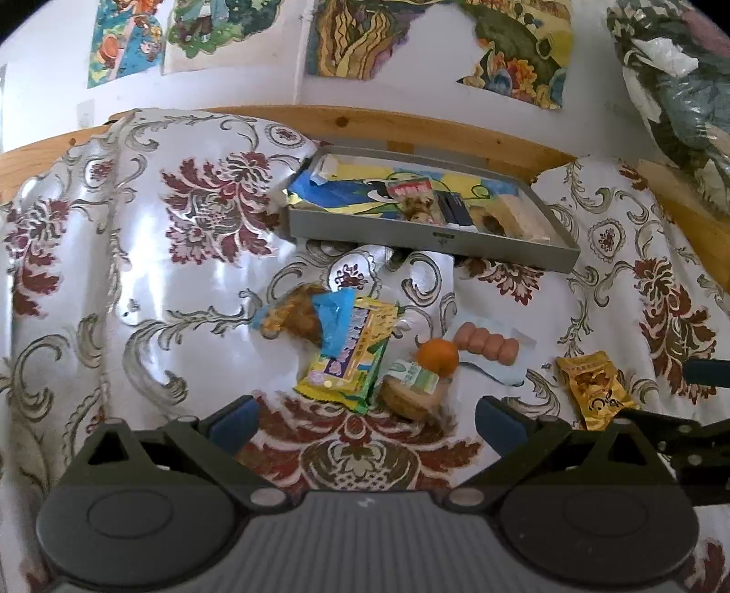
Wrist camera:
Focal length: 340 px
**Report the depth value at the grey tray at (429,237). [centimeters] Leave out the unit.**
35.9

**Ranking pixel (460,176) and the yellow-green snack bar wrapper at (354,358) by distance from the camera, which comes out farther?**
pixel (460,176)

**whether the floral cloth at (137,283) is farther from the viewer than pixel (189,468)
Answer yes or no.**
Yes.

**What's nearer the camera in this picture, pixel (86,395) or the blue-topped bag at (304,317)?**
pixel (86,395)

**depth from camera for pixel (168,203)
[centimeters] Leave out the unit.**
30.0

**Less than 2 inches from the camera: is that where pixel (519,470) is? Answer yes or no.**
No.

